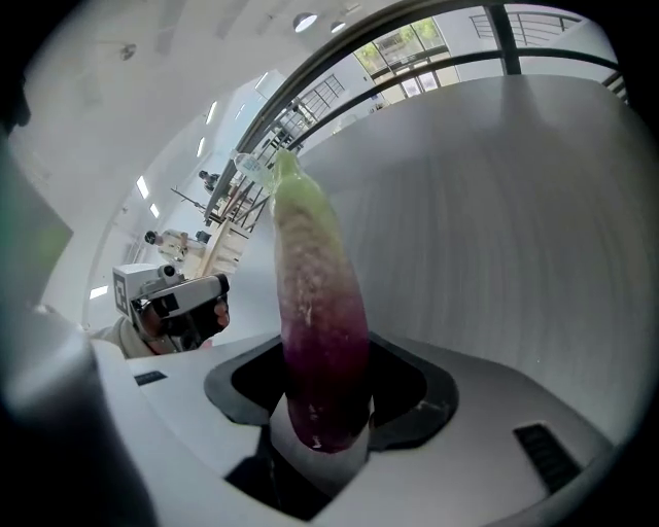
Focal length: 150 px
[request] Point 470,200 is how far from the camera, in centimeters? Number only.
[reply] 13.5
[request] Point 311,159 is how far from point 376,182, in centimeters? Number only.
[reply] 35.0
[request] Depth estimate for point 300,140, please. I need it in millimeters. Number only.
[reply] 662
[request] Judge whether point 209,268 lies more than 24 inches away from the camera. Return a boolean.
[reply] True
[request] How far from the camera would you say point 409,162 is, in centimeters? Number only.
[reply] 21.0
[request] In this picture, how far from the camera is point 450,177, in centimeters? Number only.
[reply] 15.8
